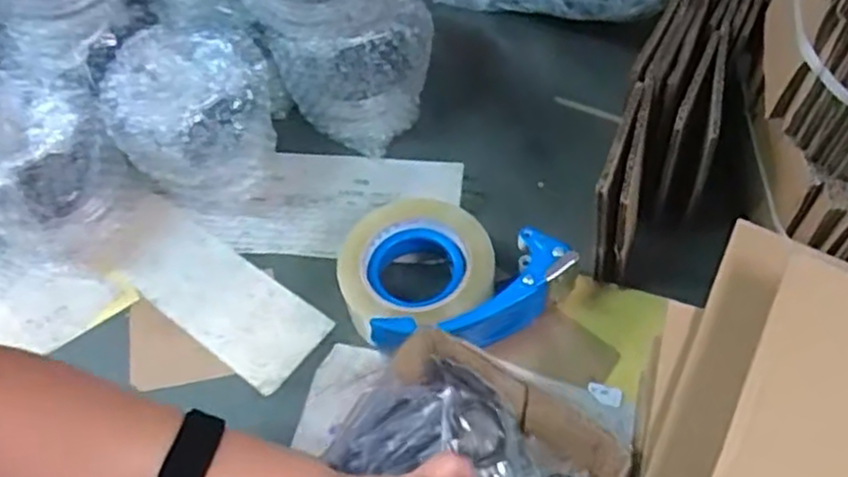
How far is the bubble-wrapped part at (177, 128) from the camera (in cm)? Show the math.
Edges: (192, 28), (193, 208)
Real size ≈ 15.0 cm
Size in pixels = √((193 − 192)² + (208 − 28)²) = 180 px
Focal length ≈ 720 px
Distance from the camera = focal length × real size / size in pixels = 720 × 15.0 / 180 = 60.0 cm
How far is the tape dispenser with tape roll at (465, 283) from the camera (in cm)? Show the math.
Edges: (336, 267), (577, 259)
Real size ≈ 18.1 cm
Size in pixels = √((577 − 336)² + (267 − 259)²) = 241 px
Distance from the camera = focal length × real size / size in pixels = 720 × 18.1 / 241 = 54.1 cm
